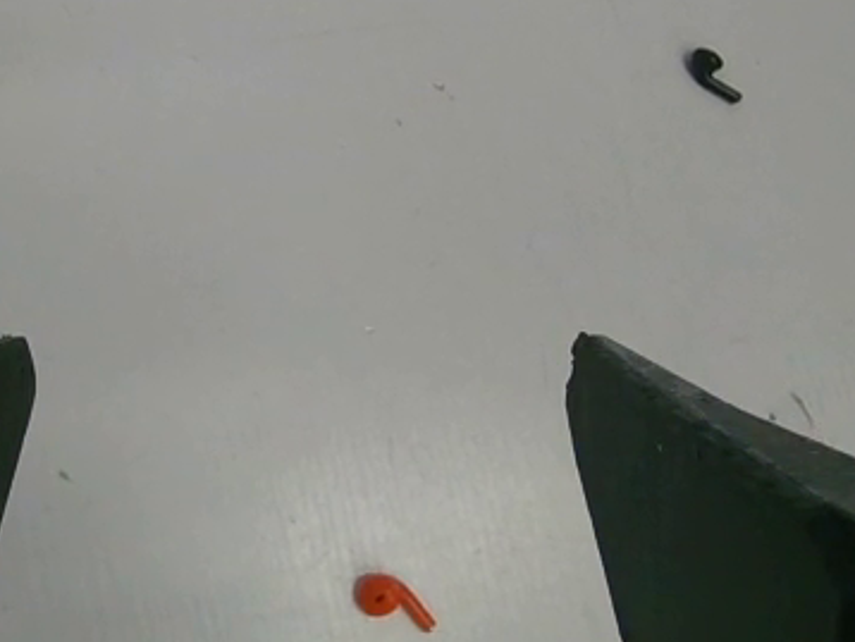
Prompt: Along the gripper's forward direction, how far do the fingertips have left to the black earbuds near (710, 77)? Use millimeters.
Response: 274

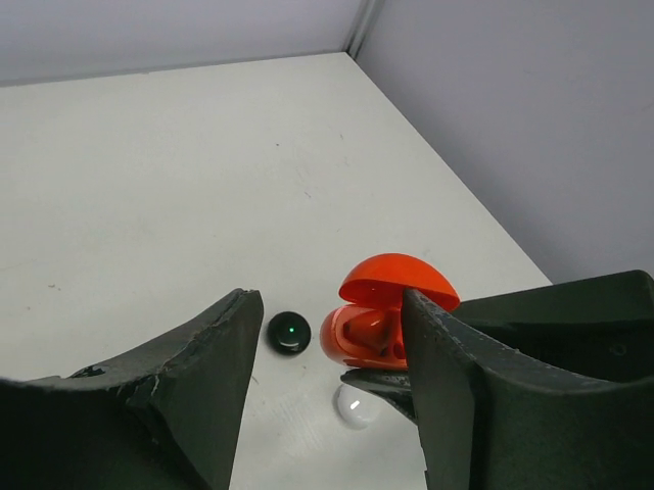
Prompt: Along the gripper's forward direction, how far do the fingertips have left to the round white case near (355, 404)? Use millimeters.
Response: 58

